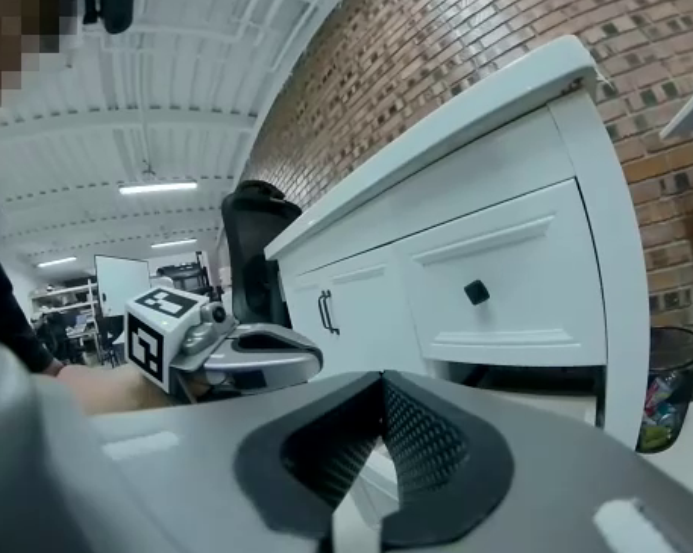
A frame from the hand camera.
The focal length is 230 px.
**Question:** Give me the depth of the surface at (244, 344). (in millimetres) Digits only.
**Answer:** 234

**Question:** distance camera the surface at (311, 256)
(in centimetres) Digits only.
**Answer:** 67.1

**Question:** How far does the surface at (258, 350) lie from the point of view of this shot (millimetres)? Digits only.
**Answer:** 211

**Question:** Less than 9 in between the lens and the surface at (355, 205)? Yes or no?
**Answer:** no

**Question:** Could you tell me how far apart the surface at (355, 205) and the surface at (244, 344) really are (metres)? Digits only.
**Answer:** 0.331

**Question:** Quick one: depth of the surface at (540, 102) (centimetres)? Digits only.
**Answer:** 15.7

